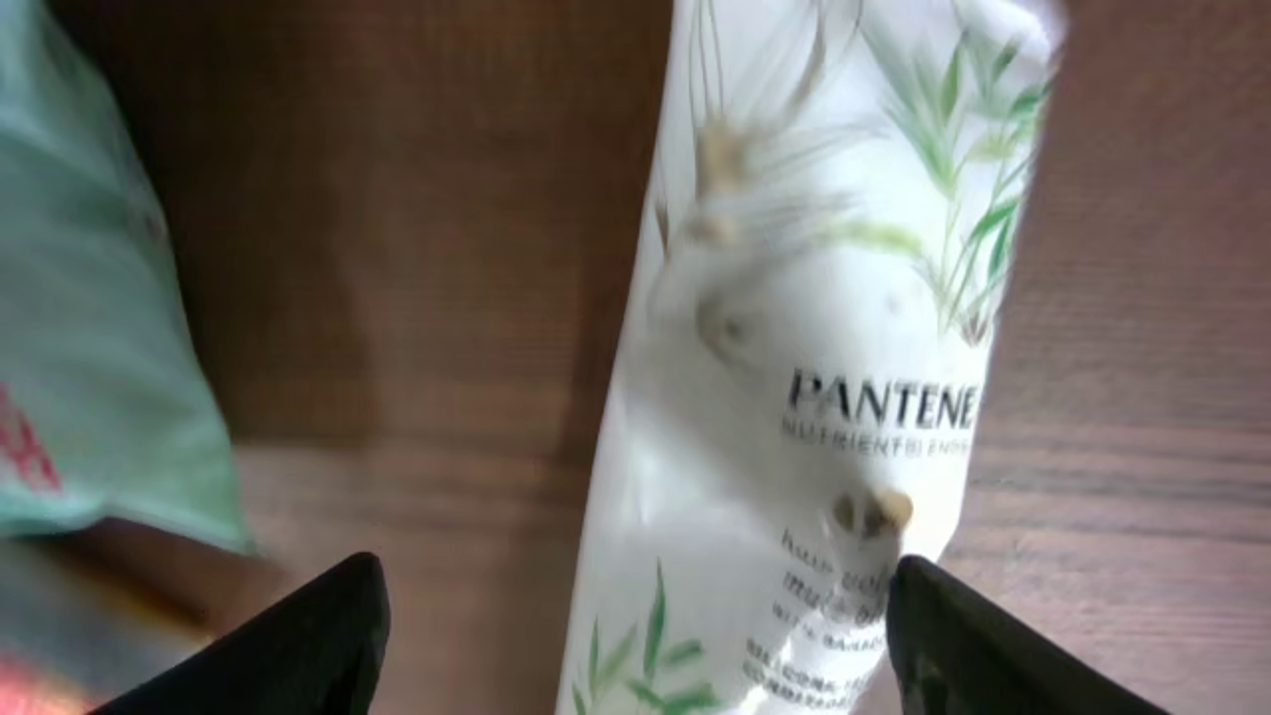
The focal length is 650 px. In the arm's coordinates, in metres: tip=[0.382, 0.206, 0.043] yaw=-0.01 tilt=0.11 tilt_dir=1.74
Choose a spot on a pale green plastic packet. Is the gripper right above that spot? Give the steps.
Pale green plastic packet: at (112, 428)
Where the gripper would land: (632, 502)
Error right in the image ~ -0.091 m
Error up in the image ~ 0.015 m
Image right, in the arm's axes = (cos(yaw), sin(yaw)) = (cos(-0.01), sin(-0.01)) = (1.000, -0.010)
Image up, in the arm's axes = (-sin(yaw), cos(yaw)) = (0.010, 1.000)
Move = error right * image right + error up * image up = -0.091 * (1.000, -0.010) + 0.015 * (0.010, 1.000) = (-0.091, 0.016) m
Target = tip + move = (0.382, 0.206) + (-0.091, 0.016) = (0.291, 0.222) m
Distance to move = sqrt((-0.091)**2 + 0.016**2) = 0.092 m
Lined up (within 0.02 m)? 0.092 >= 0.02, so no
